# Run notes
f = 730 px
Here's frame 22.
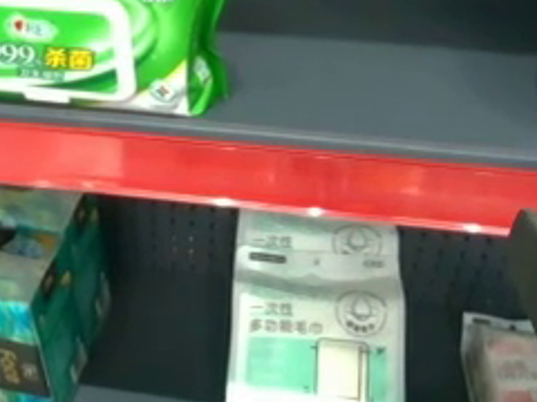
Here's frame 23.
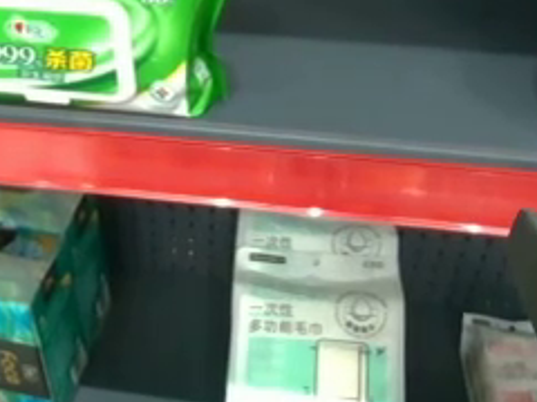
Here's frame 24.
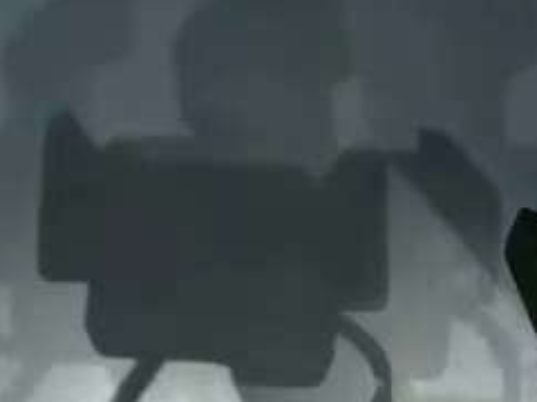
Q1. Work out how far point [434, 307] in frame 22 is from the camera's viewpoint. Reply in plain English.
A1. Estimated at 84.1 cm.

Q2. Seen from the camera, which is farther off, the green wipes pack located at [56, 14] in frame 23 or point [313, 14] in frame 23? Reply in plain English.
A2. That would be point [313, 14] in frame 23.

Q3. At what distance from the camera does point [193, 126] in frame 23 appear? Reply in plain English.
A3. About 43.7 cm from the camera.

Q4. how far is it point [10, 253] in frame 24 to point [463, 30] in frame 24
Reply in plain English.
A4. Close to 12.8 cm.

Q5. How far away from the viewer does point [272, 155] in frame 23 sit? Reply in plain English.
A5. The depth is 43.3 cm.

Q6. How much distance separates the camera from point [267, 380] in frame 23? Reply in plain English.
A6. Around 67.8 cm.

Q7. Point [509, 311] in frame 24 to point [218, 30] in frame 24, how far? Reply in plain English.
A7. Somewhere around 10.1 cm.

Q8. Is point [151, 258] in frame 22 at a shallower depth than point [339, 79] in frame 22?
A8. No.

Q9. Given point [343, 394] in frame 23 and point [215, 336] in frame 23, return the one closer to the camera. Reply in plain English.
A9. Pretty sure it's point [343, 394] in frame 23.

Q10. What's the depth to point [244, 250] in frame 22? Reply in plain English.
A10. It's about 72.8 cm away.

